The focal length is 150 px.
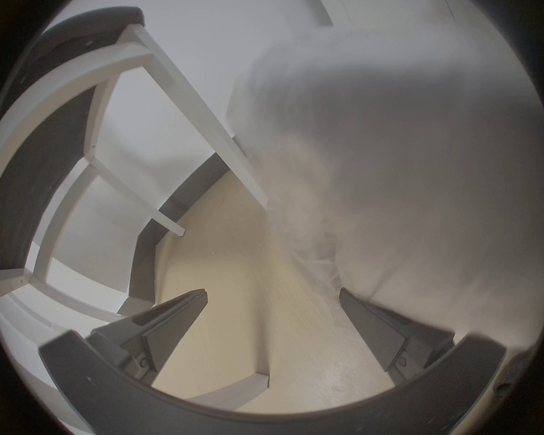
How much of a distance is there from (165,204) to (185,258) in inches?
10.07

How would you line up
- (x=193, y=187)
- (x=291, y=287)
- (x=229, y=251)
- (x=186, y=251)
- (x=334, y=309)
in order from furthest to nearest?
(x=193, y=187)
(x=186, y=251)
(x=229, y=251)
(x=291, y=287)
(x=334, y=309)

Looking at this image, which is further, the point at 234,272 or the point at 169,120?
the point at 169,120

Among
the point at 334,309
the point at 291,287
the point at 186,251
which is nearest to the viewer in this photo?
the point at 334,309

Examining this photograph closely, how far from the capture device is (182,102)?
146 mm

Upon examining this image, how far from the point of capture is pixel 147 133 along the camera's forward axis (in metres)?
0.353

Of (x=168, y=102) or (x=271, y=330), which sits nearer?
(x=271, y=330)

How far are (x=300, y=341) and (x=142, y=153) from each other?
0.659 meters

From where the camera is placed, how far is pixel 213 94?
39.6cm

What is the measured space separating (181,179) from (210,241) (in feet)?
0.965

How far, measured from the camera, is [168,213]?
20.67 inches

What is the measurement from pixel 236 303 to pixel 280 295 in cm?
9.3

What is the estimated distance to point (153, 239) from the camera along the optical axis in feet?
1.753

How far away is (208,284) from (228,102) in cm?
59.3

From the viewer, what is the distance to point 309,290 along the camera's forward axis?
0.213 meters

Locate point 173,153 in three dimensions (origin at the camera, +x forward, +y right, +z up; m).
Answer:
(0.436, -0.347, 0.229)

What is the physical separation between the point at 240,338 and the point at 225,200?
0.382 meters

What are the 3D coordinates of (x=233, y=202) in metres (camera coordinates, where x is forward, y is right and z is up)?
(0.438, -0.117, 0.049)

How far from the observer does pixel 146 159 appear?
392 millimetres

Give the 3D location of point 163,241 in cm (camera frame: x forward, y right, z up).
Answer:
(53.4, -45.8, -9.9)

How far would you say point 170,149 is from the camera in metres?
0.424

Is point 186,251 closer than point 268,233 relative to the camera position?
No

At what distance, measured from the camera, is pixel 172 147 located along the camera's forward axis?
0.424m
